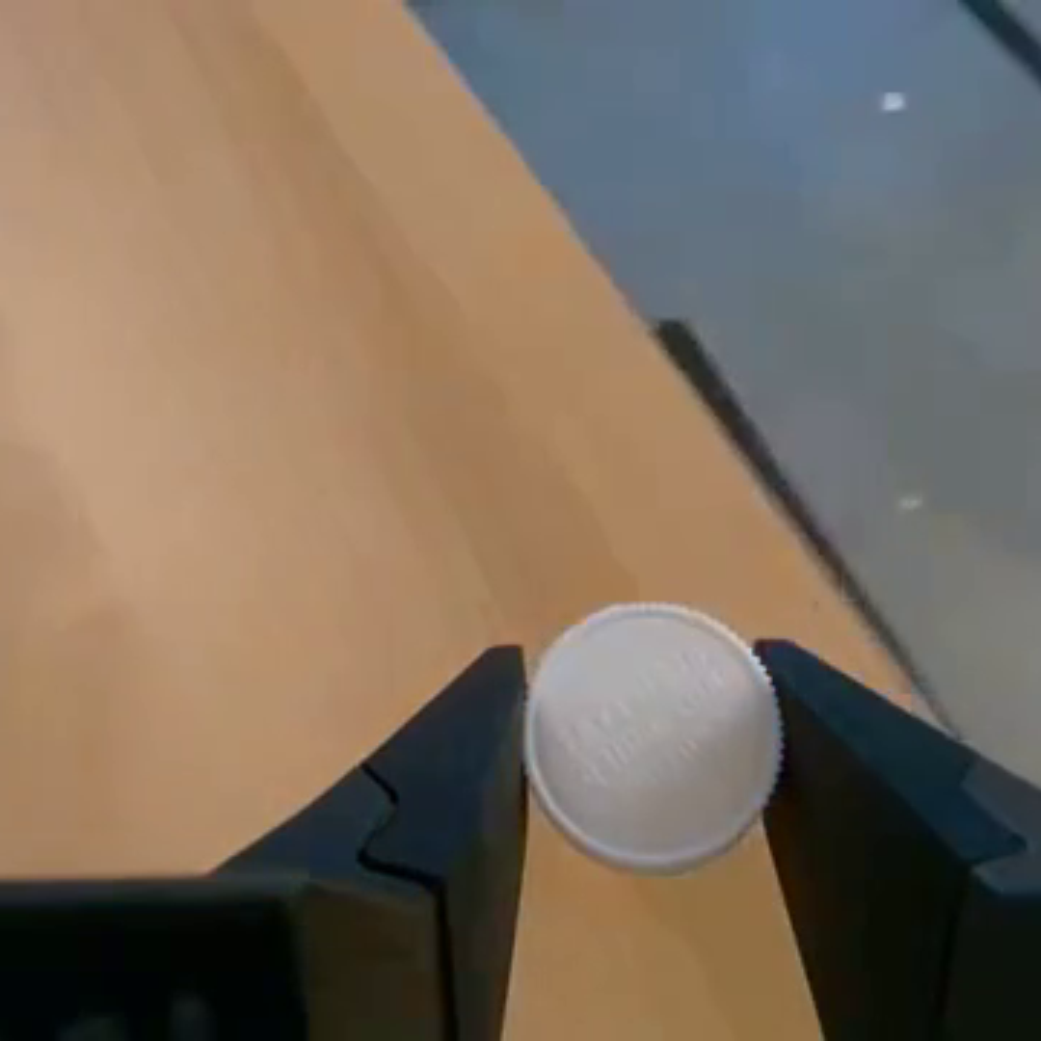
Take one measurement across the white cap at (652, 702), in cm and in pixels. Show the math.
Real size ≈ 2.6 cm
Edge pixels: (652, 605), (652, 871)
Apparent size = 871 - 605 = 266 px
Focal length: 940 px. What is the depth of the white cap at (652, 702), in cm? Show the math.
Depth = focal length · real size / apparent size = 940 · 2.6 / 266 = 9.2 cm
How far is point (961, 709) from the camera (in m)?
1.20
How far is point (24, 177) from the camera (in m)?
0.20
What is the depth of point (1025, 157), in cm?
153.4
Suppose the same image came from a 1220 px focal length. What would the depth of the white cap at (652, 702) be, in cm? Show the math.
Depth = focal length · real size / apparent size = 1220 · 2.6 / 266 = 11.9 cm
